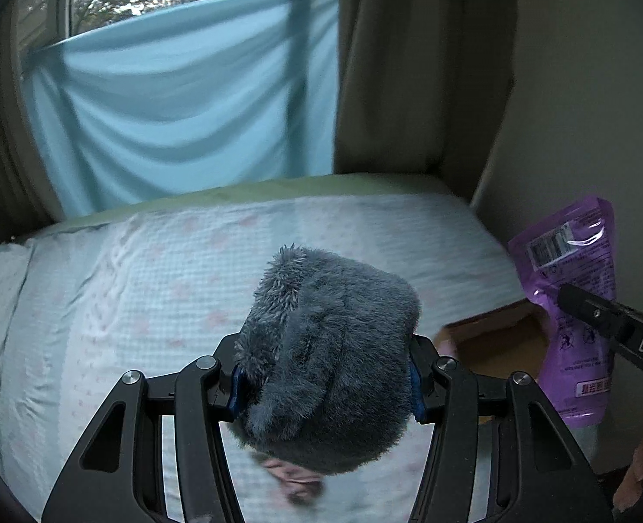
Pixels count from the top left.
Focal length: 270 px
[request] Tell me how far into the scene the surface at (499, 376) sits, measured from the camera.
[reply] ~40.1 cm
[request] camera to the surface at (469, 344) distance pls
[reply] ~45.3 cm
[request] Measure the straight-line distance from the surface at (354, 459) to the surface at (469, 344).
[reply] ~47.6 cm
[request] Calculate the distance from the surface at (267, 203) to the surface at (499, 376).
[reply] ~70.1 cm
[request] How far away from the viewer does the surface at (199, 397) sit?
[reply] ~6.3 cm
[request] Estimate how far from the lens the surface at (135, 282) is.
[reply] ~51.9 cm
